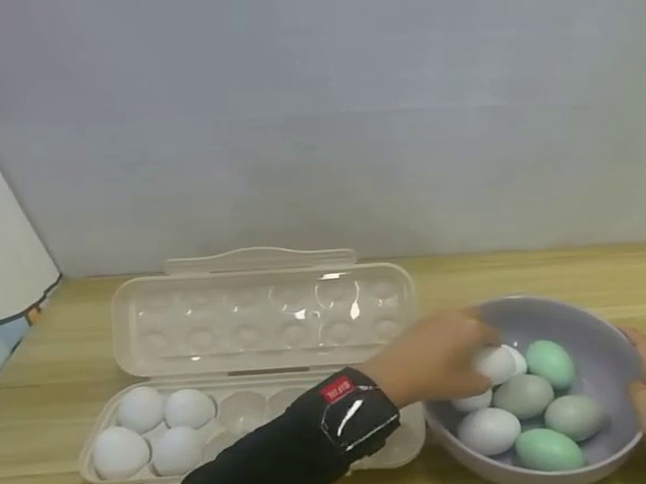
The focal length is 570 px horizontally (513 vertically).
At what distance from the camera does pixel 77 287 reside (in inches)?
31.66

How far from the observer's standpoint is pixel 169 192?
0.71 metres

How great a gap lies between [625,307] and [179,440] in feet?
1.54

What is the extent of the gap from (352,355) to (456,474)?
162 millimetres

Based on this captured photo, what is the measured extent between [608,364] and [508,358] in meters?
0.10

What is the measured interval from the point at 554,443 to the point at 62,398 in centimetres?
49.6

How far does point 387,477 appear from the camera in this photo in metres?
0.52

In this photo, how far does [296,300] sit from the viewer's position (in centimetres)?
60.4

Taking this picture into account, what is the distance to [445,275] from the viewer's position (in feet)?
2.21

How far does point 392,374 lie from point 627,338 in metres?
0.24

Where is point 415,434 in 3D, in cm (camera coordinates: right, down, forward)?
(8.8, 19.9, 53.4)

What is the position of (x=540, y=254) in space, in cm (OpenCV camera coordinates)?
(27.8, 1.8, 69.8)

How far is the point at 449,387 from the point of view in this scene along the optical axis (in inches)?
17.60

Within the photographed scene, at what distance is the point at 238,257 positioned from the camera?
0.60 meters

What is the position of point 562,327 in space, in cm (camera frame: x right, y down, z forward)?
(24.2, 9.6, 55.1)

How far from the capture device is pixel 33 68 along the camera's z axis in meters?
0.66

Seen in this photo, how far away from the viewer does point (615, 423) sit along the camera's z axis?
49.9 centimetres

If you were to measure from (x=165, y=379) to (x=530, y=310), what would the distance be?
37.5cm
